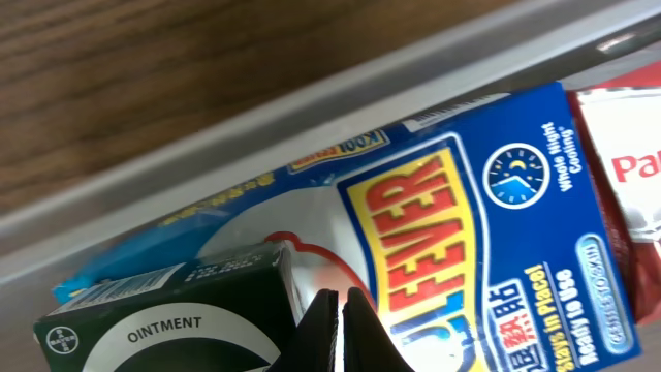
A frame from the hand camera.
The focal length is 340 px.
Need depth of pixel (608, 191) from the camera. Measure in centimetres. 10.3
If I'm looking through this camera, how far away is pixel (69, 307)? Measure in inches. 3.5
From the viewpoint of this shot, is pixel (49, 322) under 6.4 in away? yes
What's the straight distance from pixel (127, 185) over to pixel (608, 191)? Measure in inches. 6.7
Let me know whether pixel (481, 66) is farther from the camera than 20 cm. no
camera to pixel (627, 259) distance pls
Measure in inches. 4.2
